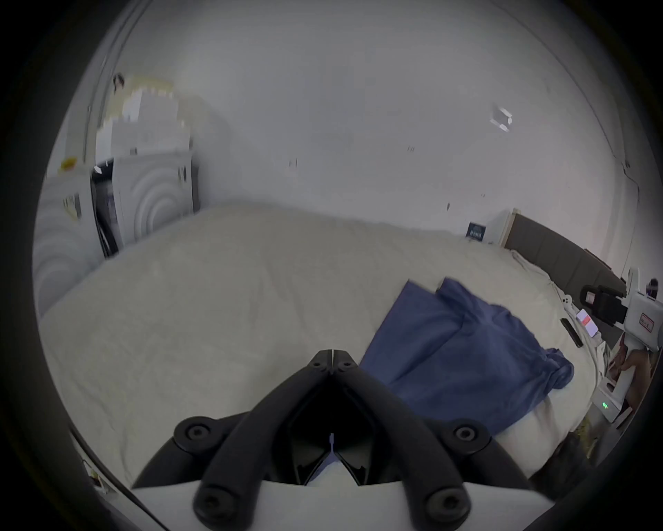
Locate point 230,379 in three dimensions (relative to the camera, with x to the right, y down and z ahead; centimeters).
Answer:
(-13.3, 14.8, 20.8)

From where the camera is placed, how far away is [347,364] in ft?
0.298

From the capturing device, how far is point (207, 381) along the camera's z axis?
19.4cm

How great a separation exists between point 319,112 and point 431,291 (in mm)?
1003

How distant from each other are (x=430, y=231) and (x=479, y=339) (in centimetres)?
87.3

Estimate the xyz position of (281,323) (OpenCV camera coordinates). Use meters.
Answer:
(-0.084, 0.095, 0.313)

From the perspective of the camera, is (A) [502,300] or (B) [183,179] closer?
(A) [502,300]

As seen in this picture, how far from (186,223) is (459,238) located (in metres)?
1.439

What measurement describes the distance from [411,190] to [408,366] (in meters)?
1.034

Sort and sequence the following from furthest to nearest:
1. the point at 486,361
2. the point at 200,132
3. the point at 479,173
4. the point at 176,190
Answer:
the point at 479,173
the point at 200,132
the point at 176,190
the point at 486,361

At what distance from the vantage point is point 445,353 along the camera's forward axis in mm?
286

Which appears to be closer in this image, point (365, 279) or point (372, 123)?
point (365, 279)

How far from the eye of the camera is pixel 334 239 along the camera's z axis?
0.683 m

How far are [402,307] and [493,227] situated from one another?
1.348m

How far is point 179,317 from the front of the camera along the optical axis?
0.876 feet

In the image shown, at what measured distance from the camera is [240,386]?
0.203m

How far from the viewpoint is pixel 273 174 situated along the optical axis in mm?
986

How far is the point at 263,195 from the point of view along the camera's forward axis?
3.410 ft

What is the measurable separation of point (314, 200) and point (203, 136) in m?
0.813

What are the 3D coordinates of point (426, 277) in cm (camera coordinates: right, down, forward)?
(27.7, 3.2, 53.3)

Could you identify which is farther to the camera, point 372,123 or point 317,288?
point 372,123

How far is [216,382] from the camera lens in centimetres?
19.7

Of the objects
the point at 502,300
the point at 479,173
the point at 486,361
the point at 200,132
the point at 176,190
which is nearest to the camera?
the point at 486,361
